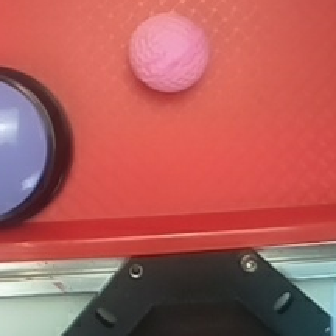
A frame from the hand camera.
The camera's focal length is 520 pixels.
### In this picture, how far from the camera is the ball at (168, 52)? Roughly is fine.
~26 cm.

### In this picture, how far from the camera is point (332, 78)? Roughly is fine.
~28 cm.

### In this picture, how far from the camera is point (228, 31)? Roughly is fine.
~28 cm.

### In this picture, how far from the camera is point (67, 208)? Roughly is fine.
~28 cm.

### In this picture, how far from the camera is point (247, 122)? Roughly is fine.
~28 cm.

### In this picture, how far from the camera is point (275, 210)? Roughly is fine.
~28 cm.

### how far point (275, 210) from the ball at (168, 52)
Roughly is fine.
~10 cm.

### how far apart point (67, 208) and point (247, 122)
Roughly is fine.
~11 cm.

